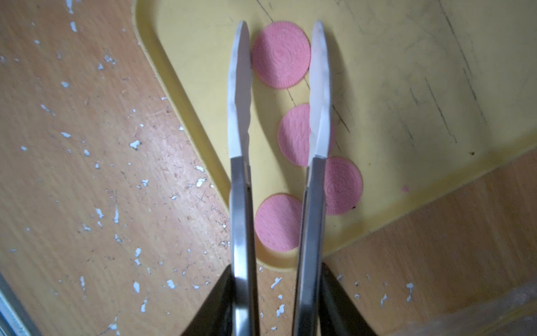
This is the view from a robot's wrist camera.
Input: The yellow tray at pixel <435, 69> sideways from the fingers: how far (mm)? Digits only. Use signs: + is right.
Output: 121
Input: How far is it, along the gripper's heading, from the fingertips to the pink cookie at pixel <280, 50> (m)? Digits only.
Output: 0.095
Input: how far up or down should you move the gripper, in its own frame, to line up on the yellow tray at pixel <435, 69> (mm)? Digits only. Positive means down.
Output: -86
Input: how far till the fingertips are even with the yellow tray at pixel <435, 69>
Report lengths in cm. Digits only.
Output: 9.5
